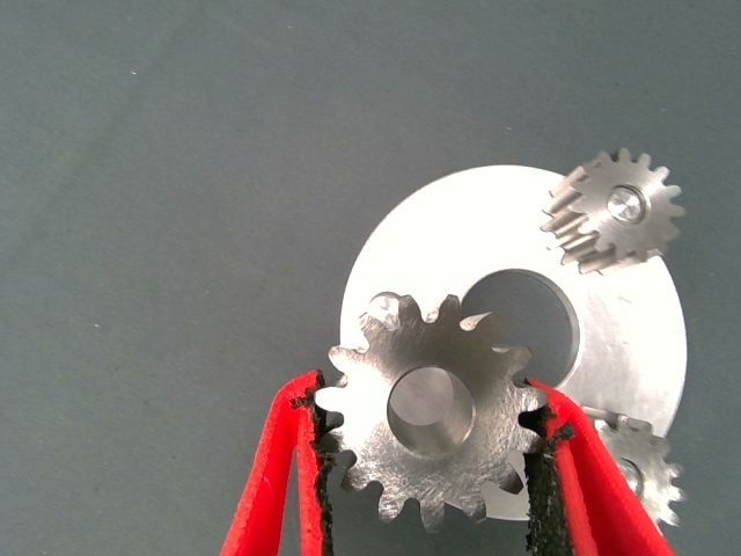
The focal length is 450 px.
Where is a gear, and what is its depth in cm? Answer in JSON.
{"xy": [610, 211], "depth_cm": 15.0}
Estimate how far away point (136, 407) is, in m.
0.162
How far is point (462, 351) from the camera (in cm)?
8.0
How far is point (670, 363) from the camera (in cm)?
17.2
